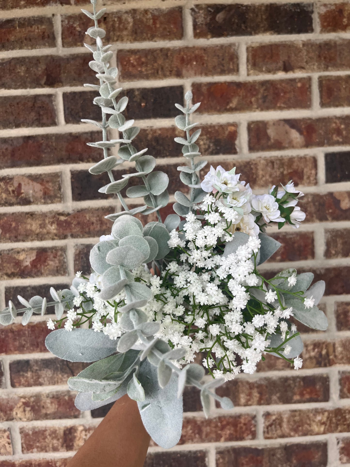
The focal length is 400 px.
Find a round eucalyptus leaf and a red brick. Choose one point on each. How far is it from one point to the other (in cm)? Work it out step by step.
Round eucalyptus leaf: at (125, 257), depth ~ 38.3 cm
Red brick: at (126, 26), depth ~ 68.9 cm
Offset in the image plane ~ 37.6 cm
Depth offset = 68.9 - 38.3 = 30.6 cm
Straight-line distance = sqrt(offset in the image plane**2 + depth offset**2) = sqrt(37.6**2 + 30.6**2) = 48.5 cm
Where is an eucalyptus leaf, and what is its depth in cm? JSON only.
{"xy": [80, 344], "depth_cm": 45.5}
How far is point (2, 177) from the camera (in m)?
0.716
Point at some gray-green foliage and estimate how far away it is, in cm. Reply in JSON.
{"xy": [190, 155], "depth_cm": 47.1}
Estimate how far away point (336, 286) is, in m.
0.739
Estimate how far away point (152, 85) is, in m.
0.702
